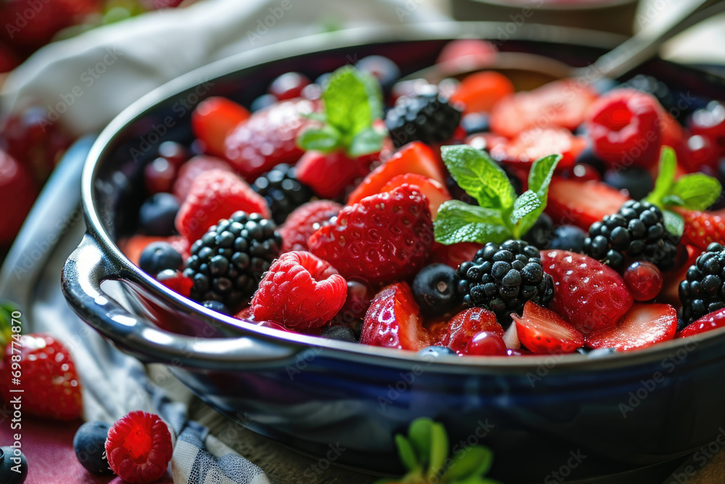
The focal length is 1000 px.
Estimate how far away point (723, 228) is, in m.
0.284
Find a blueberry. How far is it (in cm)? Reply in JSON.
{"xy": [92, 447], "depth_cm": 26.2}
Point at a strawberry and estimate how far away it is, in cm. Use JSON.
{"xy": [378, 236], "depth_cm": 26.8}
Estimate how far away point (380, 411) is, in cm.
22.6
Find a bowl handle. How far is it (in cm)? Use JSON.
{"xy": [146, 333], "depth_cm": 22.6}
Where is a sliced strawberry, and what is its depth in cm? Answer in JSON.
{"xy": [543, 108], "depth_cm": 35.9}
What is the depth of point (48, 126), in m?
0.405
